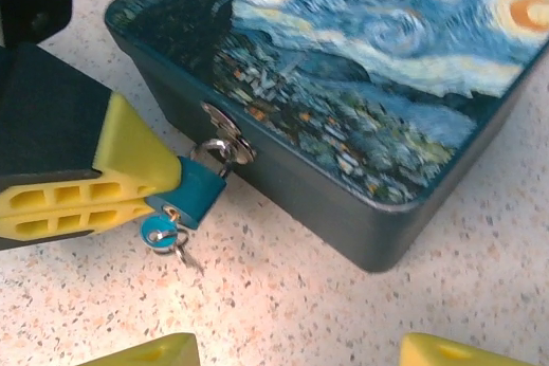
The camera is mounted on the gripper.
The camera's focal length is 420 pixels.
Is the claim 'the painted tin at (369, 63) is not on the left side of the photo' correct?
Yes
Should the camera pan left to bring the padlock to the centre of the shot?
Yes
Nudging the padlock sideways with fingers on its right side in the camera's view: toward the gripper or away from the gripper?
Away from the gripper
